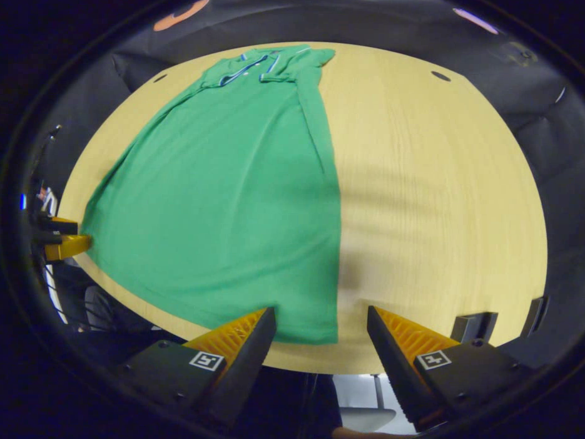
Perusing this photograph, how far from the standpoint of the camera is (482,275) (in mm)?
131

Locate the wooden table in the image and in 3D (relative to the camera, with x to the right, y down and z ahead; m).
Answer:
(437, 200), at (0.142, -0.023, 0.162)

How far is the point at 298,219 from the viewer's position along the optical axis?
0.556ft

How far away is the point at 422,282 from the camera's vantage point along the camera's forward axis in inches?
5.61

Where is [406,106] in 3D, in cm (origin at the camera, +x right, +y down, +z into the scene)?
(15.4, -18.6, 21.0)

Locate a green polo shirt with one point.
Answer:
(230,188)

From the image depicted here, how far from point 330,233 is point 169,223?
6.30 inches

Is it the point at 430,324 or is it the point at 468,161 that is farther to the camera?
the point at 468,161

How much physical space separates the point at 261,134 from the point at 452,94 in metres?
0.390

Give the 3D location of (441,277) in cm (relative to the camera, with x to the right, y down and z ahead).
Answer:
(13.4, 6.0, 14.1)

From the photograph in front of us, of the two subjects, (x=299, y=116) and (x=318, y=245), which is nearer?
(x=318, y=245)

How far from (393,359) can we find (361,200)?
5.70 inches

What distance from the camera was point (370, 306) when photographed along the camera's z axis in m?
0.136

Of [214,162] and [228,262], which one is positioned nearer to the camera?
[228,262]

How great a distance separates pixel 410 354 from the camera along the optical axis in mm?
66

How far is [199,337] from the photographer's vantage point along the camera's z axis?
0.092 m

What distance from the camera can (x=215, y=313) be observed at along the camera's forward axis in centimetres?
15.3

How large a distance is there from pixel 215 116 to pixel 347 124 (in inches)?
6.77

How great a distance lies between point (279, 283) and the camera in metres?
0.156
